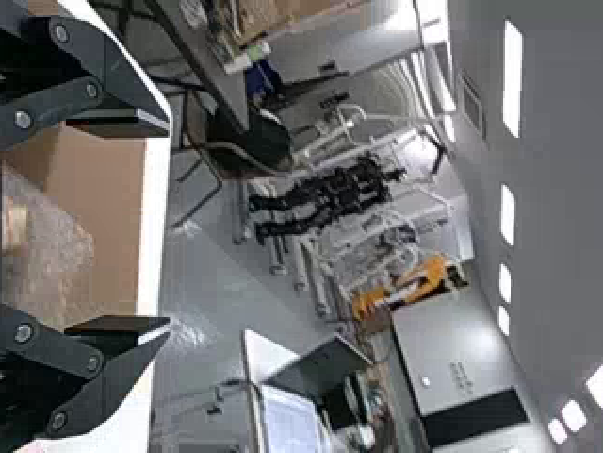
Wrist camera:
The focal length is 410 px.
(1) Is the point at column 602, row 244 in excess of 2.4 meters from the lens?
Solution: yes
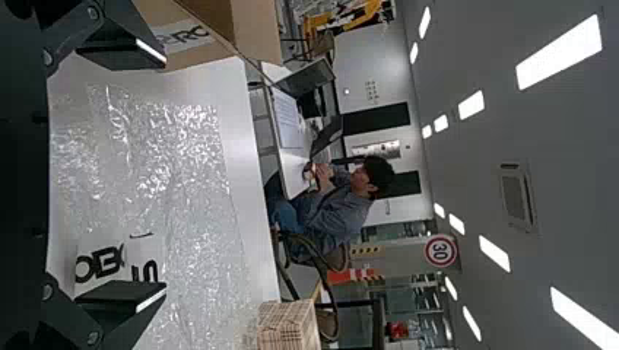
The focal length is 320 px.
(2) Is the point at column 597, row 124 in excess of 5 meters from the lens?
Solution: no
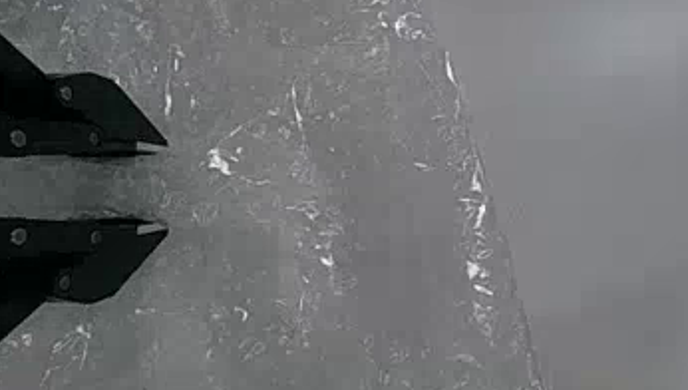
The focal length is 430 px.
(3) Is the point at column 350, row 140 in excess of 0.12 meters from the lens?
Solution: yes
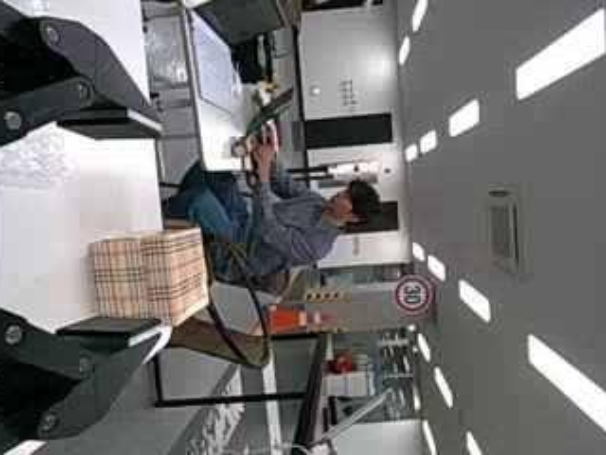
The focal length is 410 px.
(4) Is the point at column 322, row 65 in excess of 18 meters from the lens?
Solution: no
